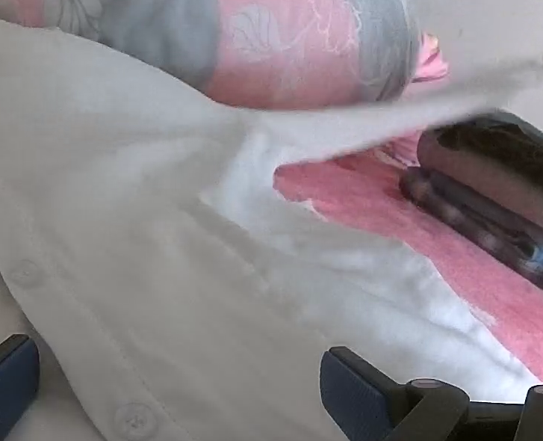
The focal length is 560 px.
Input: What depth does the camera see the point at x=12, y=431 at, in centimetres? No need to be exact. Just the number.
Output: 11
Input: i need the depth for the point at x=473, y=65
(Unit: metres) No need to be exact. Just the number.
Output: 1.52
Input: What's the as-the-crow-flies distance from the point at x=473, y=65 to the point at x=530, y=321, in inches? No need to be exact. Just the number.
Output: 51
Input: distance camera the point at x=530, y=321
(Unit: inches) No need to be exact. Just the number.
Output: 16
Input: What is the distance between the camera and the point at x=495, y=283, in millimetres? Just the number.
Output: 457
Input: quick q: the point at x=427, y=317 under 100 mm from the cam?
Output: No.
